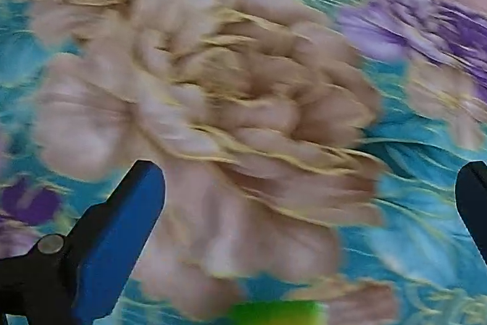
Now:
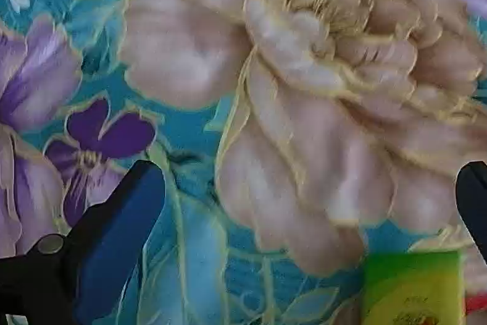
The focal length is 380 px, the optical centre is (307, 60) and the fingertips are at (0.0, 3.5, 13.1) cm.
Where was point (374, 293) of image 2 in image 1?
out of view
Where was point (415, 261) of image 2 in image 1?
[275, 311]
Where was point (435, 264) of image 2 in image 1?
[294, 315]
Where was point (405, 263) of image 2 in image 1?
[266, 313]
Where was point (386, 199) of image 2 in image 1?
[262, 252]
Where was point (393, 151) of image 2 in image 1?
[269, 207]
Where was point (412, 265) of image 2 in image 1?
[272, 314]
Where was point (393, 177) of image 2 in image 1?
[269, 231]
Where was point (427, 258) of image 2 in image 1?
[289, 308]
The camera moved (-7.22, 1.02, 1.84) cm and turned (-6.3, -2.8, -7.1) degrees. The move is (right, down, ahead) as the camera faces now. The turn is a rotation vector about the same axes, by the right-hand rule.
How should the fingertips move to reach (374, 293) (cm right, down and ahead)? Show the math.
Same point in image 1: out of view, so can't triangulate
Depth by eye: about 14.8 cm
Right of the camera: about 3.1 cm
Down from the camera: about 10.6 cm
From the fingertips = (right, down, depth) - fingertips = (3.1, 10.6, 14.8) - (0.0, 3.5, 13.1) = (3.1, 7.1, 1.7) cm
Is that point where the fingertips would close? no
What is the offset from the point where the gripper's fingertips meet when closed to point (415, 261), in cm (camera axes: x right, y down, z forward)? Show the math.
Same point in image 1: (275, 311)
Lens distortion: too large to triangulate
Depth by eye: about 15.4 cm
Right of the camera: about 5.0 cm
Down from the camera: about 9.3 cm
From the fingertips = (right, down, depth) - fingertips = (5.0, 9.3, 15.4) - (0.0, 3.5, 13.1) = (5.0, 5.8, 2.3) cm
Is that point where the fingertips would close? no
